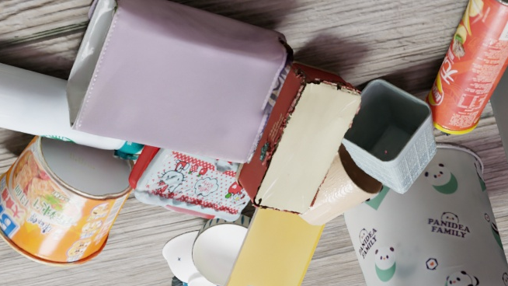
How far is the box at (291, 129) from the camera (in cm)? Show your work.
Edges: (331, 73), (266, 208)
Real size ≈ 17.3 cm
Size in the image = √((331 - 266)² + (208 - 73)²) = 150 px
Focal length ≈ 710 px
Depth = focal length × real size / size in the image = 710 × 17.3 / 150 = 81.9 cm
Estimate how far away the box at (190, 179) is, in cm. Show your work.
Edges: (130, 174), (249, 199)
Real size ≈ 14.4 cm
Size in the image = √((249 - 130)² + (199 - 174)²) = 122 px
Depth = focal length × real size / size in the image = 710 × 14.4 / 122 = 83.8 cm
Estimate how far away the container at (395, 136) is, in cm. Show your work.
Edges: (355, 116), (432, 158)
Real size ≈ 10.9 cm
Size in the image = √((432 - 355)² + (158 - 116)²) = 88 px
Depth = focal length × real size / size in the image = 710 × 10.9 / 88 = 87.9 cm
